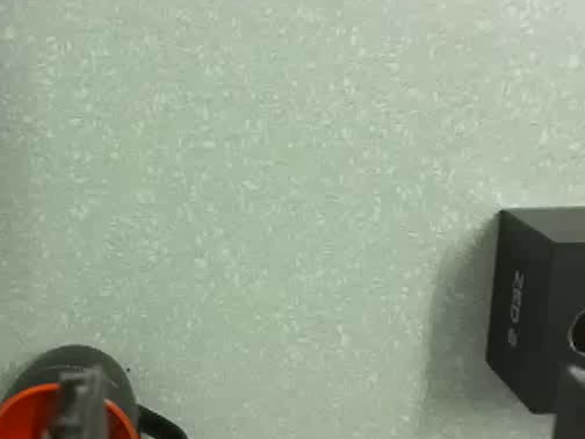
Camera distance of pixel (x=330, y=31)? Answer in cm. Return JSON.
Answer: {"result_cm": 50.6}
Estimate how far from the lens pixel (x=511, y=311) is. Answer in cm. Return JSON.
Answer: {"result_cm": 52.3}
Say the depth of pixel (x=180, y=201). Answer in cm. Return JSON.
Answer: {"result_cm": 51.7}
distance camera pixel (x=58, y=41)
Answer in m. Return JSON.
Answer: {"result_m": 0.488}
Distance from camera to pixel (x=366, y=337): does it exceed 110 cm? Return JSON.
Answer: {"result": false}
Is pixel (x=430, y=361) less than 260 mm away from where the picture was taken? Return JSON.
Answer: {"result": false}
